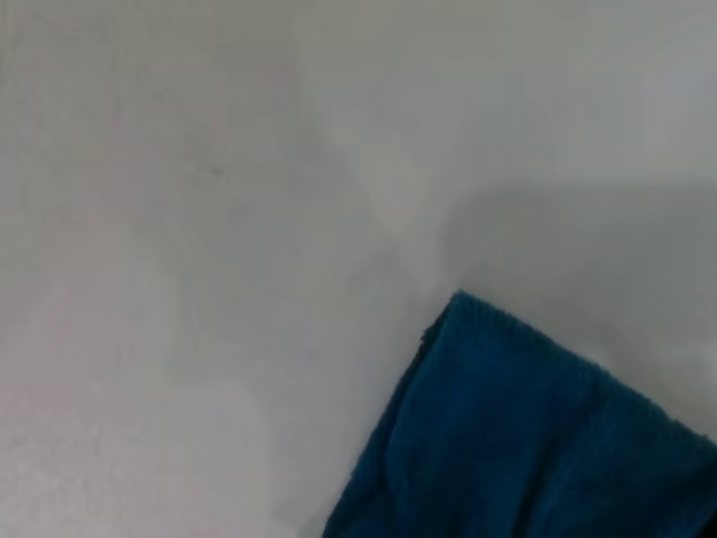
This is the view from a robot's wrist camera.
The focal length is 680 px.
1. From where this photo was taken, how far away is the blue rag seen at column 527, row 436? Round it.
19cm.
2. Less than 10cm from the camera: is that where pixel column 80, row 433 is?
No.
3. Camera distance of pixel column 416, row 335? Round it.
19cm.
4. what is distance of pixel column 439, row 390 to the camera
Round it.
19cm.
5. Find the depth of pixel column 472, row 518. Round it.
19cm.
